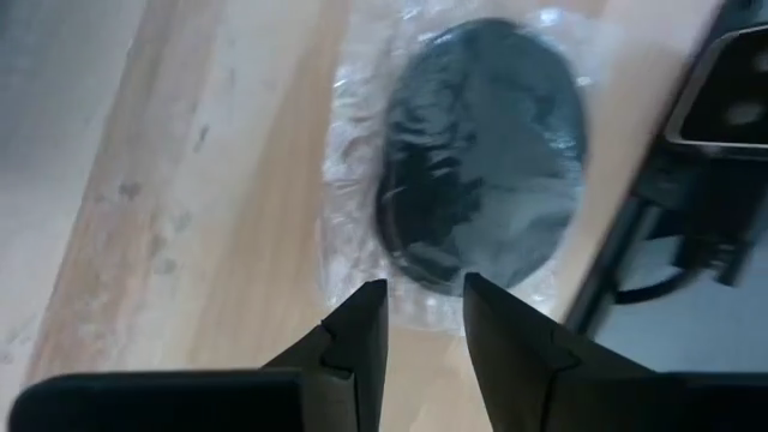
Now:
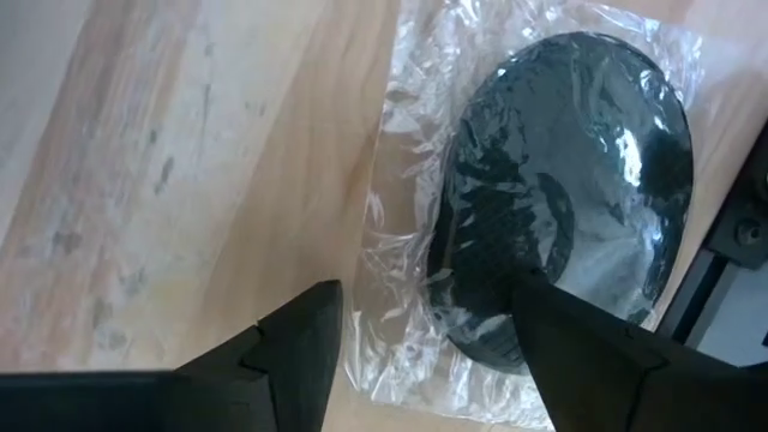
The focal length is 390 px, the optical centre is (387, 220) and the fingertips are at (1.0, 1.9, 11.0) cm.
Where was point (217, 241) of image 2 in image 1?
[242, 187]
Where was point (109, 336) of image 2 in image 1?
[164, 263]
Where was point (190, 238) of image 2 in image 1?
[222, 184]
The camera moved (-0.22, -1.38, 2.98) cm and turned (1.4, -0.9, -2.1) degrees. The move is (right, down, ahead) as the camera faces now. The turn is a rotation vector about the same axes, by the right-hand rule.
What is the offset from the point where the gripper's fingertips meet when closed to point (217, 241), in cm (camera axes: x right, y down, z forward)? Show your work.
In image 1: (242, 187)
Lens distortion: small
Corrected for the turn = (242, 187) rotated by (-1.4, 0.9, 2.1) degrees = (250, 192)
Parallax in y = 192 − 241 = -49 px
Pixels from centre = 192 − 220 = -28 px
Depth = (focal length × move down − pixels from centre × move ahead) ÷ parallax = (390 × (-1.38) − (-28) × 2.98) ÷ (-49) = (-538.2 − (-83.44)) ÷ (-49) = -454.76 ÷ (-49) = 9.3 cm
Right of the camera = (x − centre x) × depth ÷ focal length = (217 − 387) × 9.3 ÷ 390 = -4.1 cm
Down from the camera = (y − centre y) × depth ÷ focal length = (241 − 220) × 9.3 ÷ 390 = 0.5 cm
From the fingertips = (right, down, depth) − fingertips = (-4.1, 0.5, 9.3) − (1.0, 1.9, 11.0) = (-5.1, -1.4, -1.7) cm
Would closing now pinch that exact spot? no
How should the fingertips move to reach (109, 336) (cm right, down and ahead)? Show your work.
In image 1: (164, 263)
Lens distortion: small
Corrected for the turn = (164, 263) rotated by (-1.4, 0.9, 2.1) degrees = (170, 264)
Parallax in y = 264 − 336 = -72 px
Pixels from centre = 264 − 220 = 44 px
Depth = (focal length × move down − pixels from centre × move ahead) ÷ parallax = (390 × (-1.38) − 44 × 2.98) ÷ (-72) = (-538.2 − 131.12) ÷ (-72) = -669.32 ÷ (-72) = 9.3 cm
Right of the camera = (x − centre x) × depth ÷ focal length = (109 − 387) × 9.3 ÷ 390 = -6.6 cm
Down from the camera = (y − centre y) × depth ÷ focal length = (336 − 220) × 9.3 ÷ 390 = 2.8 cm
From the fingertips = (right, down, depth) − fingertips = (-6.6, 2.8, 9.3) − (1.0, 1.9, 11.0) = (-7.6, 0.9, -1.7) cm
Would closing now pinch that exact spot? no
